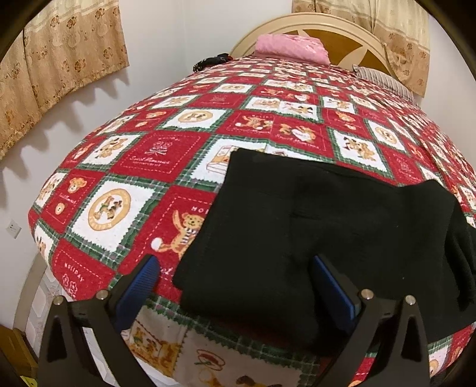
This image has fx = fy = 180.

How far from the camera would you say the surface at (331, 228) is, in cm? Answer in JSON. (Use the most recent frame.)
{"answer_cm": 11}
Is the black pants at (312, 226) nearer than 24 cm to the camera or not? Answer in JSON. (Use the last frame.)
{"answer": true}
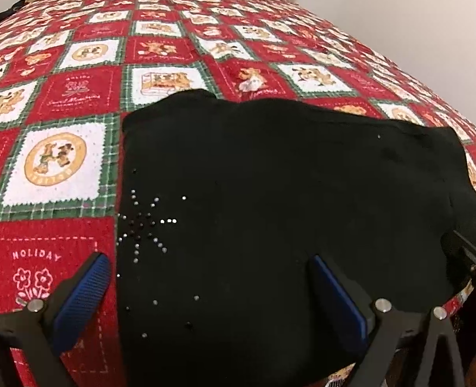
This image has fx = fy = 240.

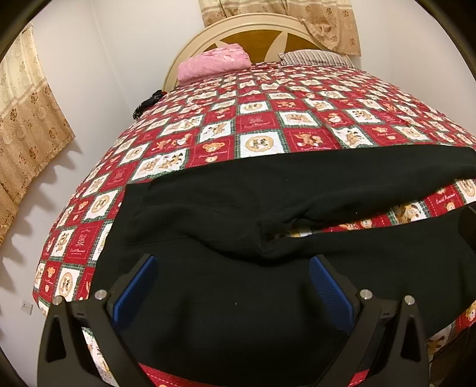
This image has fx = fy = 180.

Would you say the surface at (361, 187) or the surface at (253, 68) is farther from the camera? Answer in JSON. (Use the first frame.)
{"answer": "surface at (253, 68)"}
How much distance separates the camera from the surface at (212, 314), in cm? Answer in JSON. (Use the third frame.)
{"answer_cm": 14}
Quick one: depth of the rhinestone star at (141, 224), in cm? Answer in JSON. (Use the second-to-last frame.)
{"answer_cm": 10}
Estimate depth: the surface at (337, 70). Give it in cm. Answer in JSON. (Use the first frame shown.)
{"answer_cm": 84}
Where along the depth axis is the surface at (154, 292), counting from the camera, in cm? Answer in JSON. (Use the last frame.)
{"answer_cm": 16}
